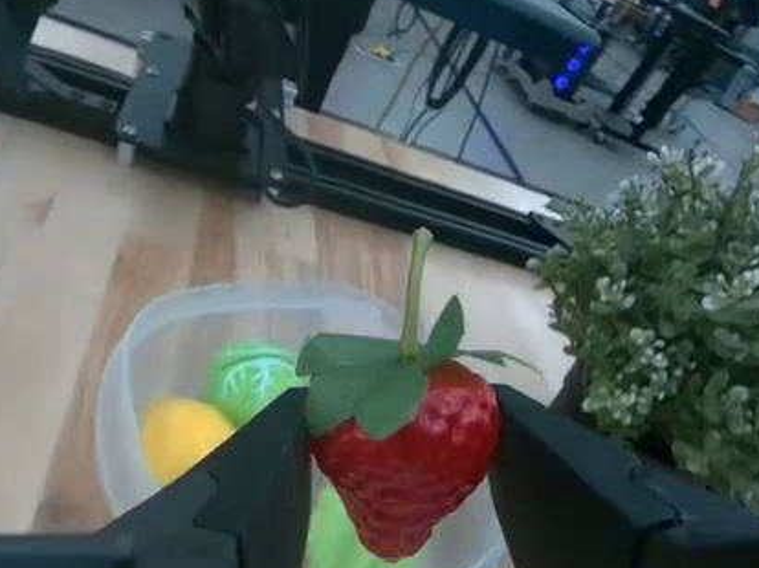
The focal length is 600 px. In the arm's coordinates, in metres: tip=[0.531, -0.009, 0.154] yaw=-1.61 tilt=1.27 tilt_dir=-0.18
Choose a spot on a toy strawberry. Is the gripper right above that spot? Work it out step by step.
Toy strawberry: at (402, 409)
Going straight down, the gripper lands at: (399, 407)
Gap right in the picture ≈ -0.007 m
Gap up in the picture ≈ -0.013 m
Picture right, in the arm's axes = (cos(yaw), sin(yaw)) = (cos(-1.61), sin(-1.61)) = (-0.039, -0.999)
Picture up, in the arm's axes = (-sin(yaw), cos(yaw)) = (0.999, -0.039)
Move = gap right · picture right + gap up · picture up = -0.007 · (-0.039, -0.999) + (-0.013) · (0.999, -0.039) = (-0.013, 0.007) m
Target = tip + move = (0.531, -0.009) + (-0.013, 0.007) = (0.518, -0.002) m
Length of the move = √((-0.013)² + 0.007²) = 0.015 m
Lined up (within 0.02 m)? 0.015 < 0.02, so yes
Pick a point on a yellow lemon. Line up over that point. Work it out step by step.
Yellow lemon: at (186, 429)
Going straight down, the gripper lands at: (399, 407)
Gap right in the picture ≈ -0.022 m
Gap up in the picture ≈ 0.076 m, after correcting for the viewing angle (in raw pixels, the point is below the landing spot)
Picture right, in the arm's axes = (cos(yaw), sin(yaw)) = (cos(-1.61), sin(-1.61)) = (-0.039, -0.999)
Picture up, in the arm's axes = (-sin(yaw), cos(yaw)) = (0.999, -0.039)
Move = gap right · picture right + gap up · picture up = -0.022 · (-0.039, -0.999) + 0.076 · (0.999, -0.039) = (0.077, 0.019) m
Target = tip + move = (0.531, -0.009) + (0.077, 0.019) = (0.608, 0.010) m
Length of the move = √(0.077² + 0.019²) = 0.079 m
Lined up already (within 0.02 m)? 0.079 ≥ 0.02, so no
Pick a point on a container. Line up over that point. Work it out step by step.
Container: at (198, 319)
Going straight down, the gripper lands at: (399, 407)
Gap right in the picture ≈ -0.029 m
Gap up in the picture ≈ 0.142 m
Picture right, in the arm's axes = (cos(yaw), sin(yaw)) = (cos(-1.61), sin(-1.61)) = (-0.039, -0.999)
Picture up, in the arm's axes = (-sin(yaw), cos(yaw)) = (0.999, -0.039)
Move = gap right · picture right + gap up · picture up = -0.029 · (-0.039, -0.999) + 0.142 · (0.999, -0.039) = (0.143, 0.023) m
Target = tip + move = (0.531, -0.009) + (0.143, 0.023) = (0.674, 0.014) m
Length of the move = √(0.143² + 0.023²) = 0.145 m
Lined up already (within 0.02 m)? 0.145 ≥ 0.02, so no
